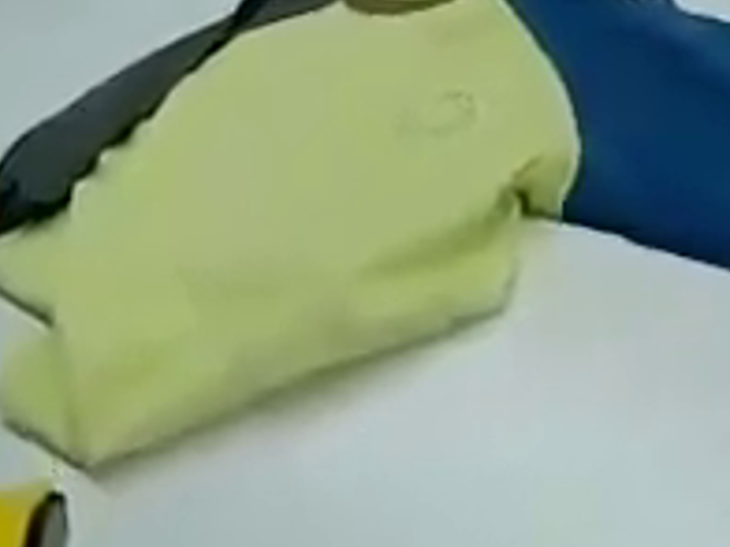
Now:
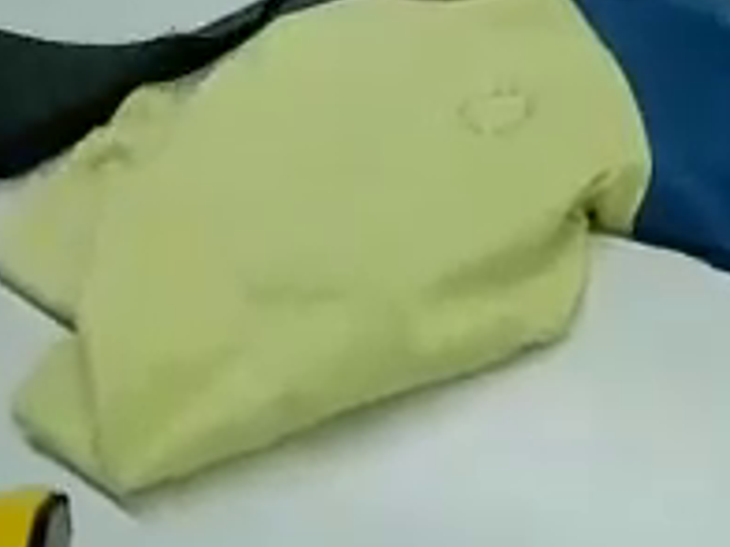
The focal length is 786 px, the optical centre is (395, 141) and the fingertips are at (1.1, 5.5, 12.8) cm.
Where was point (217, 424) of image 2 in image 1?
[177, 398]
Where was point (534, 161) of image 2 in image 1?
[474, 156]
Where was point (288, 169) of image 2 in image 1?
[247, 171]
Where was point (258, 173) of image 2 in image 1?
[220, 175]
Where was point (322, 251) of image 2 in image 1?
[277, 243]
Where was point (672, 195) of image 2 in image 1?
[603, 182]
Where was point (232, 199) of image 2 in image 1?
[196, 199]
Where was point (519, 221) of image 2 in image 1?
[457, 209]
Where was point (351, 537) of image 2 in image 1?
[312, 510]
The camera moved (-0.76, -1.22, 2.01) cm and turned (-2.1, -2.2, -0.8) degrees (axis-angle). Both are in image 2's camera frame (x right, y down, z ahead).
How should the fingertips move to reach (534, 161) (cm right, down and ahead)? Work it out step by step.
Same point in image 1: (474, 156)
Lens distortion: small
Corrected for the turn = (474, 156) rotated by (2.1, 2.2, 0.8) degrees = (505, 129)
Parallax in y = 129 - 161 = -32 px
Pixels from centre = 129 - 141 = -12 px
Depth = (focal length · move down - pixels from centre · move ahead) / parallax = (786 · (-1.22) - (-12) · 2.01) / (-32) = (-958.92 - (-24.12)) / (-32) = -934.8 / (-32) = 29.2 cm
Right of the camera = (x - centre x) · depth / focal length = (534 - 395) · 29.2 / 786 = 5.2 cm
Down from the camera = (y - centre y) · depth / focal length = (161 - 141) · 29.2 / 786 = 0.7 cm
From the fingertips = (right, down, depth) - fingertips = (5.2, 0.7, 29.2) - (1.1, 5.5, 12.8) = (4.1, -4.8, 16.4) cm
Between the fingers? no
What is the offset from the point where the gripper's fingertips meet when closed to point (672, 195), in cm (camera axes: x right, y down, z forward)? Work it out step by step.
Same point in image 1: (603, 182)
Lens distortion: small
Corrected for the turn = (603, 182) rotated by (2.1, 2.2, 0.8) degrees = (635, 157)
Parallax in y = 157 - 195 = -38 px
Pixels from centre = 157 - 141 = 16 px
Depth = (focal length · move down - pixels from centre · move ahead) / parallax = (786 · (-1.22) - 16 · 2.01) / (-38) = (-958.92 - 32.16) / (-38) = -991.08 / (-38) = 26.1 cm
Right of the camera ≈ 9.6 cm
Down from the camera ≈ 1.9 cm
From the fingertips = (right, down, depth) - fingertips = (9.6, 1.9, 26.1) - (1.1, 5.5, 12.8) = (8.5, -3.6, 13.3) cm
Between the fingers? no
